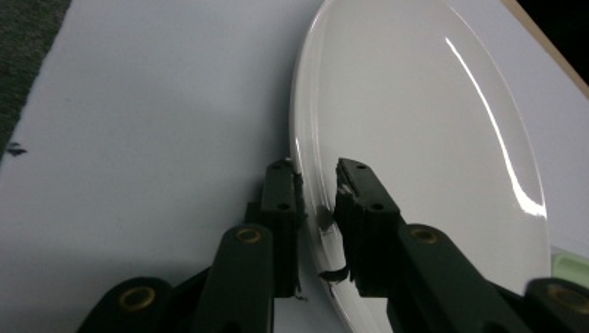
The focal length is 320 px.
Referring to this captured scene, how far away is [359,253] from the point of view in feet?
0.257

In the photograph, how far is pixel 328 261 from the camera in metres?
0.096

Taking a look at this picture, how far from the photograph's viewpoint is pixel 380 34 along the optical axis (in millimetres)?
196

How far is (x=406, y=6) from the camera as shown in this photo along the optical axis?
213 millimetres

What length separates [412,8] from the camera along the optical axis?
0.218 metres

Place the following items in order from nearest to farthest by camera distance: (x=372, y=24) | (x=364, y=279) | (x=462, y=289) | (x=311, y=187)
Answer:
(x=462, y=289), (x=364, y=279), (x=311, y=187), (x=372, y=24)

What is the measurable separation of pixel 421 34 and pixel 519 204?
15.5 centimetres

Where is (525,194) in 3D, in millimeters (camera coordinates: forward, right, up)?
(256, 185, -22)

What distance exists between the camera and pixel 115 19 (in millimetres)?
104

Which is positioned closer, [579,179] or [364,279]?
[364,279]

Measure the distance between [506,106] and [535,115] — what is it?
109 mm

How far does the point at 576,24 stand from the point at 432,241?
1394mm

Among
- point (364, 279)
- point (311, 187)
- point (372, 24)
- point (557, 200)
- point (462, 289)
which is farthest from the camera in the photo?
point (557, 200)

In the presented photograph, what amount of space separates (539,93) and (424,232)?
0.397 meters

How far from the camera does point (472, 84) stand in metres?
0.259

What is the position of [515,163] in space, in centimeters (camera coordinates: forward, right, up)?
(25.9, 17.9, 0.2)

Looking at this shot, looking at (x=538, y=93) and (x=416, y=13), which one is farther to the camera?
(x=538, y=93)

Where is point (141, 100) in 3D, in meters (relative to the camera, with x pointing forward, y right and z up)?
(0.104, -0.051, 0.022)

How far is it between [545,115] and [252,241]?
0.425m

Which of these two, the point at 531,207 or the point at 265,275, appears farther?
the point at 531,207

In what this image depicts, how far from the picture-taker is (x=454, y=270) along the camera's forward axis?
62mm

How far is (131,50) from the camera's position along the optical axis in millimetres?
105
